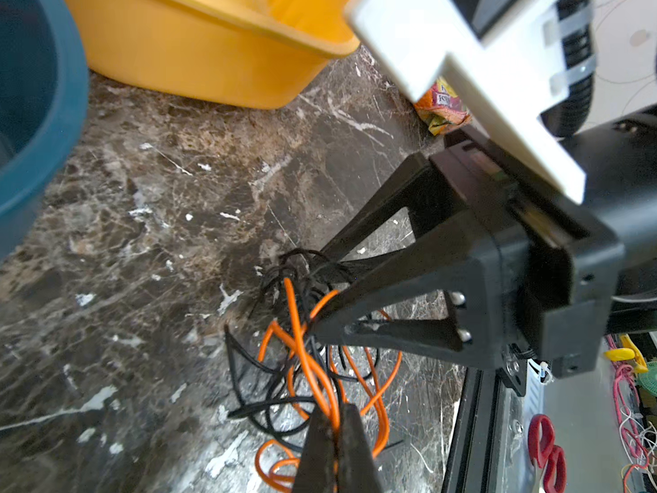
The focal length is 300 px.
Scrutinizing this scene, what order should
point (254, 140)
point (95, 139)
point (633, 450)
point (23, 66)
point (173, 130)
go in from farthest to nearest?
point (633, 450) → point (254, 140) → point (173, 130) → point (95, 139) → point (23, 66)

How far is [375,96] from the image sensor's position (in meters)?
0.30

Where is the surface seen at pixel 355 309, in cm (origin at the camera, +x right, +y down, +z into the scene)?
(1.1, 2.4, 12.2)

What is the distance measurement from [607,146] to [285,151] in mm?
162

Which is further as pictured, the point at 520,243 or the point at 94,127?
the point at 94,127

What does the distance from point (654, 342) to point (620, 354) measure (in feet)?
2.08

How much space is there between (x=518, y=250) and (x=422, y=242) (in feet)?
0.10

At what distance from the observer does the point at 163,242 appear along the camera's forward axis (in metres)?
0.14

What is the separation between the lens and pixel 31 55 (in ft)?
0.27

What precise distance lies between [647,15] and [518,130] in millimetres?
537

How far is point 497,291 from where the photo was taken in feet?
0.33

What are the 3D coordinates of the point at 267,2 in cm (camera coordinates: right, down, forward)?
(-4.4, -16.6, 22.2)

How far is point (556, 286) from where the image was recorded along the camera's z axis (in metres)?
0.09

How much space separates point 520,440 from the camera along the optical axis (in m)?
0.27

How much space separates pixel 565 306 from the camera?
89 mm

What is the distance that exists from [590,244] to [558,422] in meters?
0.38

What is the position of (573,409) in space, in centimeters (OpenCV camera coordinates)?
(32.1, 19.9, 38.4)

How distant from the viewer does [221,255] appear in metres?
0.15

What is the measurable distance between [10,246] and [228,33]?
0.335 ft

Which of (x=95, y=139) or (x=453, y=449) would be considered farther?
(x=453, y=449)

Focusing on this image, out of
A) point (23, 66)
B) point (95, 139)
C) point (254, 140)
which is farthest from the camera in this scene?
point (254, 140)

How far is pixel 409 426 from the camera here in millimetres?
197

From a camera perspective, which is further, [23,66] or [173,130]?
[173,130]
